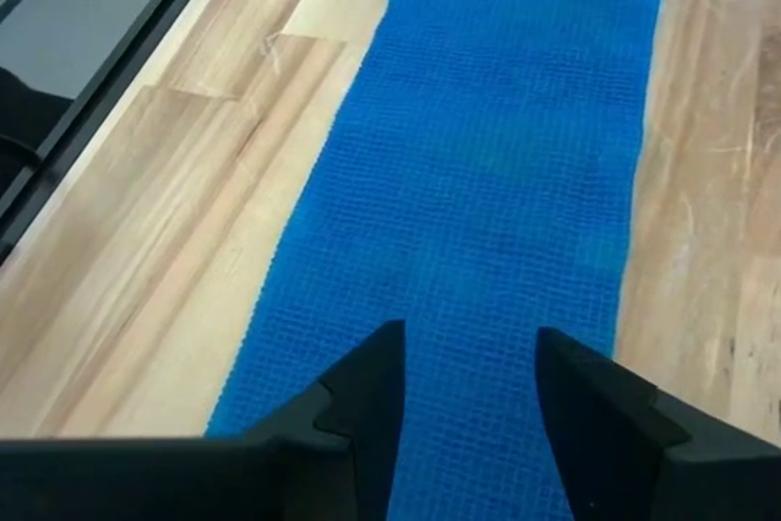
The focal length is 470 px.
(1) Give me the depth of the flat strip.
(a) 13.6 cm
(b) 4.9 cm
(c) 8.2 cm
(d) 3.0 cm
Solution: (a) 13.6 cm
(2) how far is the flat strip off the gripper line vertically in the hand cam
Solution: Up 0.8 cm
